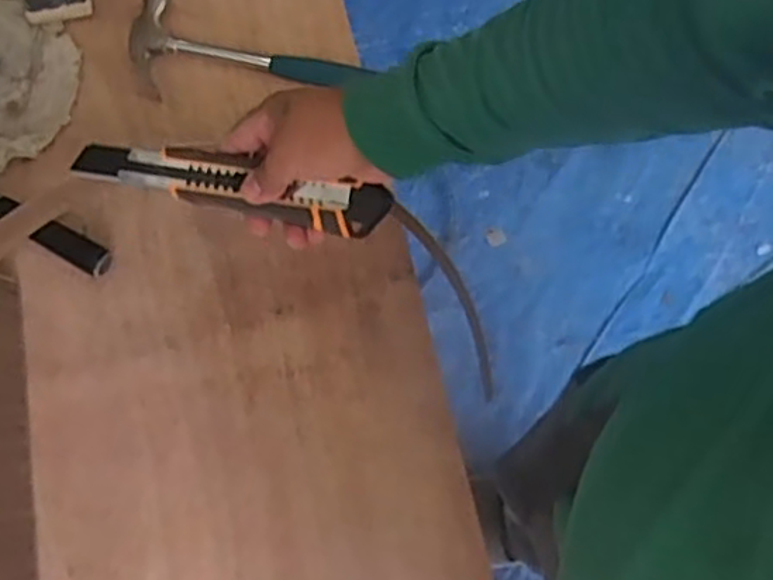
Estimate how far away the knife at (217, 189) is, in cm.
61.4
